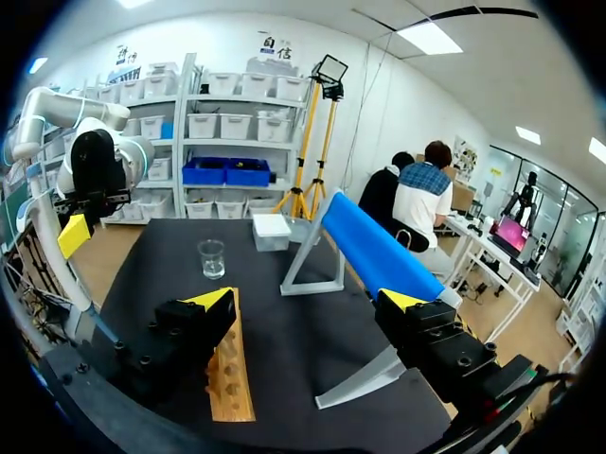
In camera coordinates, the point at [369, 105] has a depth of 7 ft.
The estimated depth of the point at [359, 98] from the camera is 7 ft.
The image puts the point at [362, 168] at a depth of 9 ft.
